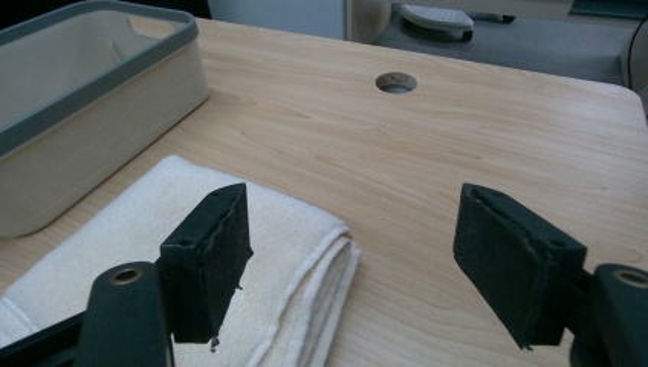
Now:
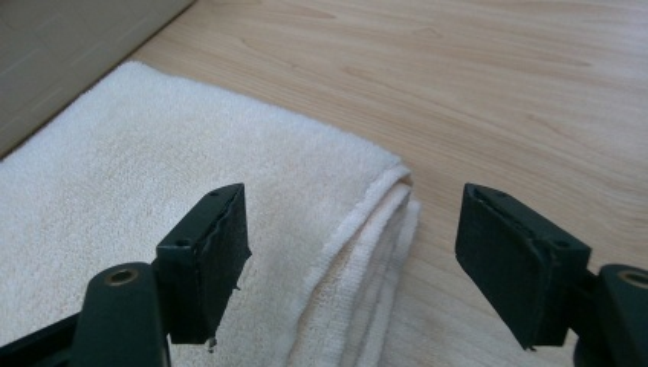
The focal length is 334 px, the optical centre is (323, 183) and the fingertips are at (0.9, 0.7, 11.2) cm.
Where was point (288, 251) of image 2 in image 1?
[275, 276]
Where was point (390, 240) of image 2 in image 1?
[338, 272]
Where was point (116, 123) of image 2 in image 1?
[168, 197]
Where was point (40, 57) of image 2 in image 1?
[97, 146]
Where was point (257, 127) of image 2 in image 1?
[257, 202]
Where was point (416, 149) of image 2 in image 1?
[362, 214]
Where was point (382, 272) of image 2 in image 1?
[333, 293]
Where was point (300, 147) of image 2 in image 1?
[283, 214]
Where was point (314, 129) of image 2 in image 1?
[292, 203]
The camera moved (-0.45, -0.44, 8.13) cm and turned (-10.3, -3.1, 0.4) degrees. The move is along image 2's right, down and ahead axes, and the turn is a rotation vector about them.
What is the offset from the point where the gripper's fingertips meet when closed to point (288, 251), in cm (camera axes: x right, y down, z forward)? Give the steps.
In image 1: (275, 276)
Lens distortion: small
With the camera's turn undone = (275, 276) rotated by (10.3, 3.1, -0.4) degrees = (295, 214)
Parallax in y = 214 − 251 = -37 px
Pixels from centre = 214 − 183 = 31 px
Depth = (focal length × move down − pixels from centre × move ahead) ÷ parallax = (334 × (-0.44) − 31 × 8.13) ÷ (-37) = (-146.96 − 252.03) ÷ (-37) = -398.99 ÷ (-37) = 10.8 cm
Right of the camera = (x − centre x) × depth ÷ focal length = (288 − 323) × 10.8 ÷ 334 = -1.1 cm
Down from the camera = (y − centre y) × depth ÷ focal length = (251 − 183) × 10.8 ÷ 334 = 2.2 cm
From the fingertips = (right, down, depth) − fingertips = (-1.1, 2.2, 10.8) − (0.9, 0.7, 11.2) = (-2.0, 1.5, -0.4) cm
Would the fingertips close on that exact spot? maybe
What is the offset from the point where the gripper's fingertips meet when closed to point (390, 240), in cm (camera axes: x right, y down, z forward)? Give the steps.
In image 1: (338, 272)
Lens distortion: small
With the camera's turn undone = (338, 272) rotated by (10.3, 3.1, -0.4) degrees = (356, 210)
Parallax in x = 356 − 390 = -34 px
Pixels from centre = 356 − 323 = 33 px
Depth = (focal length × move right − pixels from centre × move ahead) ÷ parallax = (334 × (-0.45) − 33 × 8.13) ÷ (-34) = (-150.3 − 268.29) ÷ (-34) = -418.59 ÷ (-34) = 12.3 cm
Right of the camera = (x − centre x) × depth ÷ focal length = (390 − 323) × 12.3 ÷ 334 = 2.5 cm
Down from the camera = (y − centre y) × depth ÷ focal length = (240 − 183) × 12.3 ÷ 334 = 2.1 cm
From the fingertips = (right, down, depth) − fingertips = (2.5, 2.1, 12.3) − (0.9, 0.7, 11.2) = (1.6, 1.4, 1.1) cm
Would the fingertips close on that exact spot? maybe
